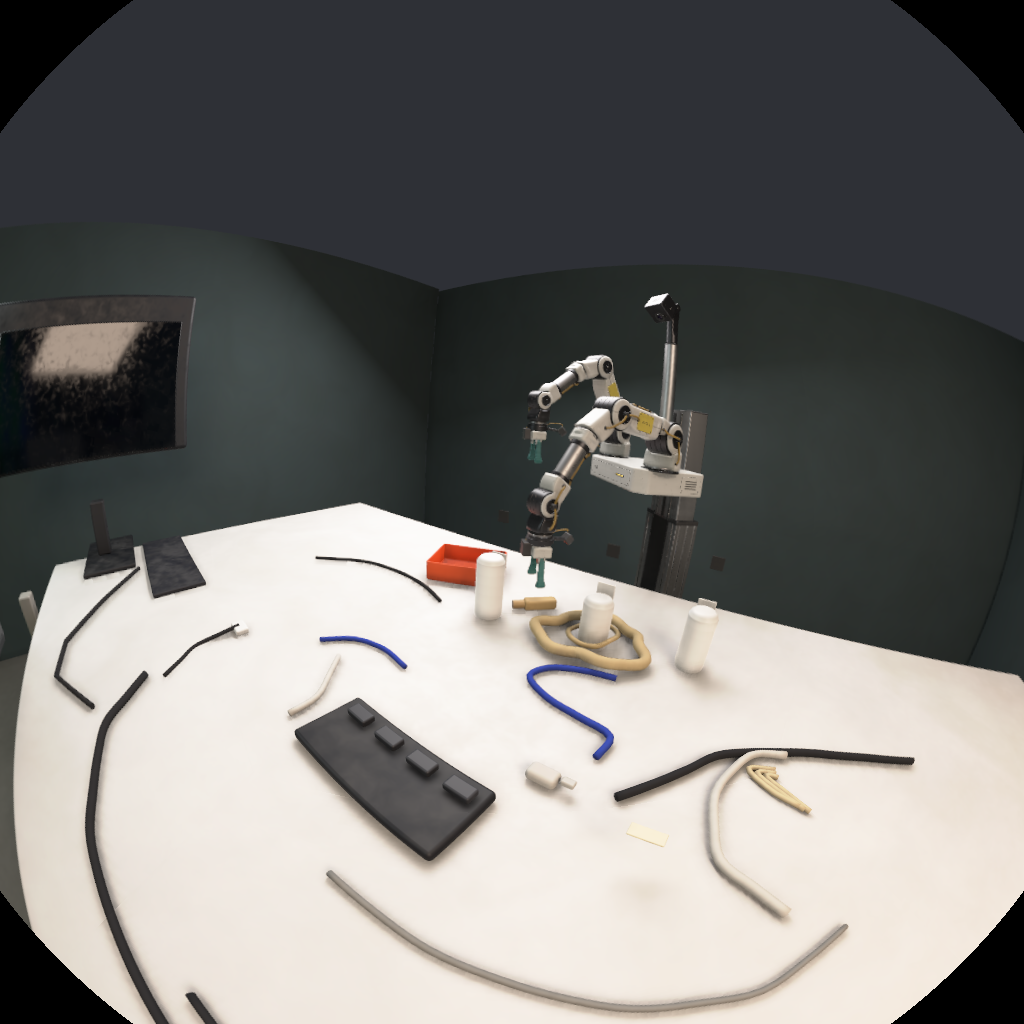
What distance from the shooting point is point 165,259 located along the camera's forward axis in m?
1.211

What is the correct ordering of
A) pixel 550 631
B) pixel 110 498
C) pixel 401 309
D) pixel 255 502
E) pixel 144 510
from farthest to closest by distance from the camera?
pixel 401 309, pixel 255 502, pixel 144 510, pixel 110 498, pixel 550 631

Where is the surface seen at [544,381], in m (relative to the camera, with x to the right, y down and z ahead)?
(0.241, -0.968, 2.731)

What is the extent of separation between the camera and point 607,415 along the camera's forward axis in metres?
0.931

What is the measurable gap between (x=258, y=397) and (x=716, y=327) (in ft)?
9.708

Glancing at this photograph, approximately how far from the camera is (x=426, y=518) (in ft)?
12.000

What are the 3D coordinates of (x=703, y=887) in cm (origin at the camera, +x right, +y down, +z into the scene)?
(23.3, 45.7, 26.3)

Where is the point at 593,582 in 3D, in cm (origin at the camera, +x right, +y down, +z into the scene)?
(26.2, 22.7, 120.3)

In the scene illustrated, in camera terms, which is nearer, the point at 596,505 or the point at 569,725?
the point at 569,725

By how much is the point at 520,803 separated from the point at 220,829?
41.6cm

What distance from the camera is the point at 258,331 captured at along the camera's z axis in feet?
6.254

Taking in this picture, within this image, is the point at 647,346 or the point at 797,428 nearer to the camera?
the point at 797,428

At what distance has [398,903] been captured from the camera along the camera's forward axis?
25.1 cm

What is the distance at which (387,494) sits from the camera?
3.173 m

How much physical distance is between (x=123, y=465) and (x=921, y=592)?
486.6 centimetres

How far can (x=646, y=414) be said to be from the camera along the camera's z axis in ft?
3.317

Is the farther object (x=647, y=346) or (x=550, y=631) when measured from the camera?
(x=647, y=346)

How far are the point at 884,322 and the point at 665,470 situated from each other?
205.7 cm

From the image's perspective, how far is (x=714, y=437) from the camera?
213.3 centimetres

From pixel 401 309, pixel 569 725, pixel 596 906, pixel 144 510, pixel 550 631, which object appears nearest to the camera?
pixel 596 906

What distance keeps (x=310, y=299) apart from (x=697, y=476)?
2.625m

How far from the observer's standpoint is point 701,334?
2.048 metres

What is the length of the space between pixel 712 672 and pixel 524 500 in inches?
92.11
